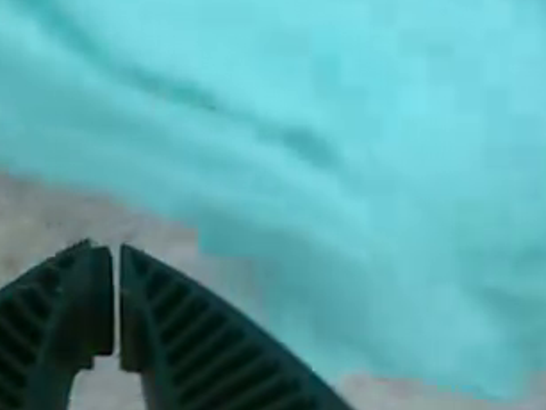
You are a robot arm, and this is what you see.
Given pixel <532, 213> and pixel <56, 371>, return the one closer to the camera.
pixel <56, 371>

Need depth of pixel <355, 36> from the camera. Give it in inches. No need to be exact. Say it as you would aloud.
six inches

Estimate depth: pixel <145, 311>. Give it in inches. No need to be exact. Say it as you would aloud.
five inches

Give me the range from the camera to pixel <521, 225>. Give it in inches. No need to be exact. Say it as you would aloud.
seven inches

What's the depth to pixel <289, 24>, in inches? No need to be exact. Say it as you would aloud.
six inches

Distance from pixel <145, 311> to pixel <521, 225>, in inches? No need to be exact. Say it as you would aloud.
four inches

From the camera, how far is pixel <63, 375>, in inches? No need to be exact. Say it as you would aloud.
four inches

